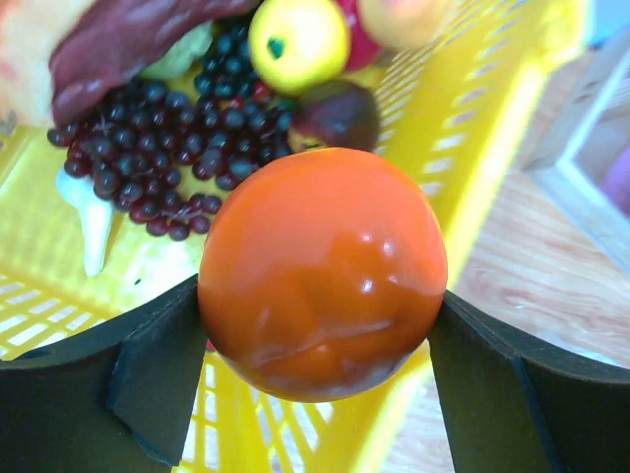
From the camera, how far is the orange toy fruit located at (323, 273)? 100 millimeters
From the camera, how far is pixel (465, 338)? 106 millimeters
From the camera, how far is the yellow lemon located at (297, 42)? 286 millimeters
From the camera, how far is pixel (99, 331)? 90 millimeters
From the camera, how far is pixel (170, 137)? 325 millimeters
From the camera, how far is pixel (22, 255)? 325 millimeters
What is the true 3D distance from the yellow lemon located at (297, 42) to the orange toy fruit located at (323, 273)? 243 millimeters
